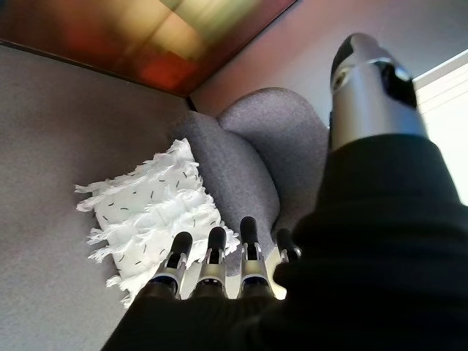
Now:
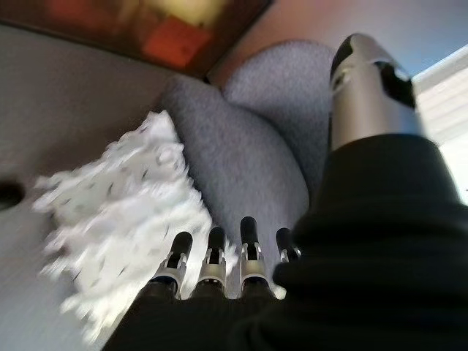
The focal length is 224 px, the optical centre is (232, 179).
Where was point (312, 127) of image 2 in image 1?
[281, 148]
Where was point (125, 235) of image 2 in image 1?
[164, 227]
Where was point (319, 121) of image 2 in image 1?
[286, 144]
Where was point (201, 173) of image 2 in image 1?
[212, 183]
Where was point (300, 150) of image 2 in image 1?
[272, 164]
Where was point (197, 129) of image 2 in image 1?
[208, 151]
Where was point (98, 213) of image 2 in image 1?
[143, 212]
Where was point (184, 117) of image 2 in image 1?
[198, 142]
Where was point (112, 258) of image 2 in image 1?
[152, 245]
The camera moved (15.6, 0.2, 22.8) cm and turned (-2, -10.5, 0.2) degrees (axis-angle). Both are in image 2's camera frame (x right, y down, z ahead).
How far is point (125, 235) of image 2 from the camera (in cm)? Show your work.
Same point in image 1: (164, 227)
Lens distortion: small
Corrected for the turn = (164, 227) rotated by (2, 10.5, -0.2) degrees = (207, 217)
Shift in x = 207 - 125 = 82 px
Pixels from centre = 207 - 232 = -25 px
Depth = (focal length · move right - pixels from centre · move ahead) / shift = (224 · 15.6 - (-25) · 22.8) / 82 = (3494.4 - (-570)) / 82 = 4064.4 / 82 = 49.6 cm
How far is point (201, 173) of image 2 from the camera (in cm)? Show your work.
Same point in image 1: (212, 183)
Lens distortion: small
Corrected for the turn = (212, 183) rotated by (2, 10.5, -0.2) degrees = (253, 175)
Shift in x = 253 - 201 = 52 px
Pixels from centre = 253 - 232 = 21 px
Depth = (focal length · move right - pixels from centre · move ahead) / shift = (224 · 15.6 - 21 · 22.8) / 52 = (3494.4 - 478.8) / 52 = 3015.6 / 52 = 58.0 cm
